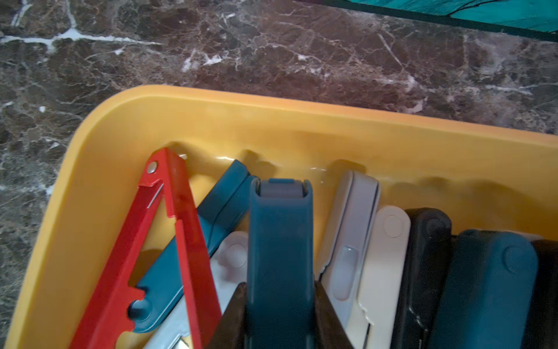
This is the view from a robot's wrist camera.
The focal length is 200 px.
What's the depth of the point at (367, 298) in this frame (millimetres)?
I'd say 145 mm.

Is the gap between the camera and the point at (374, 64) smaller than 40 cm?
Yes.

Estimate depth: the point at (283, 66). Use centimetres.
Somewhere near 21.1 cm.

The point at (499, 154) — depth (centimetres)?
It's roughly 13.3 cm from the lens.

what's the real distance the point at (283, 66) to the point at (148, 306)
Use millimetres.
About 236 mm.

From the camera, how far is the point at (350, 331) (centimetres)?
14.2 cm or so.

